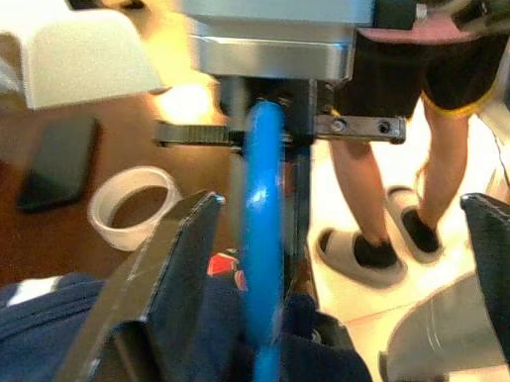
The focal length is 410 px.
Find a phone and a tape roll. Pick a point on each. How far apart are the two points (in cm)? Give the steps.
Phone: pixel (54, 182), depth ≈ 49.8 cm
Tape roll: pixel (121, 187), depth ≈ 48.2 cm
Gap across the image ≈ 9.0 cm
Depth gap = 49.8 - 48.2 = 1.6 cm
Total distance = √(gap across the image² + depth gap²) = √(9.0² + 1.6²) = 9.1 cm
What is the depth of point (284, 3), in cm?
11.1
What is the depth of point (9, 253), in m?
0.430
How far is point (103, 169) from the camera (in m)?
0.516
